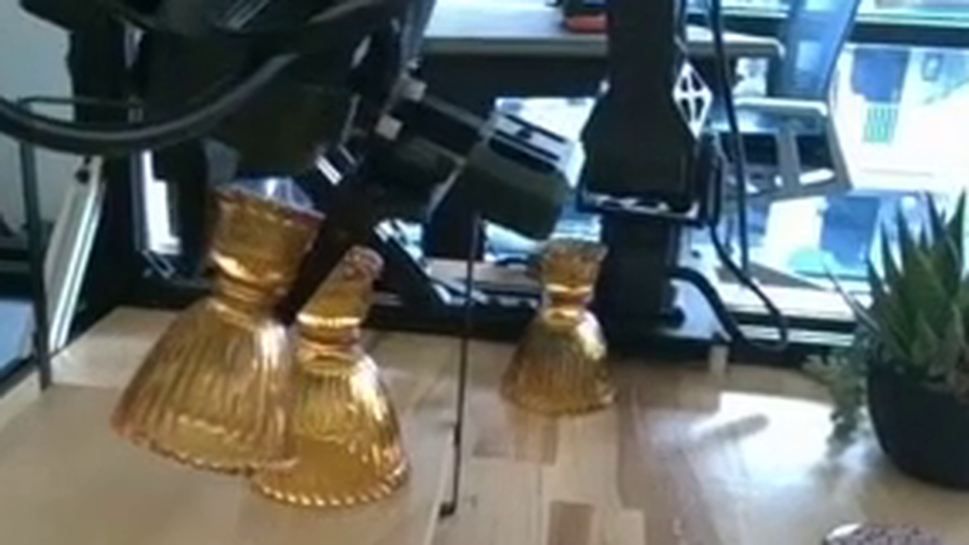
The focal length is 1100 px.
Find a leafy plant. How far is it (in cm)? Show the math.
Location: (950, 326)
Edges: (924, 218), (951, 389)
Size in the image = sqrt((951 - 924)^2 + (389 - 218)^2) = 173 px
Actual size ≈ 8.8 cm
Depth = focal length * actual size / size in the image = 1100 * 8.8 / 173 = 56.0 cm
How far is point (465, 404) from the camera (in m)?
0.65
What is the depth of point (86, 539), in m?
0.40
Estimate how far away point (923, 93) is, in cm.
328.7
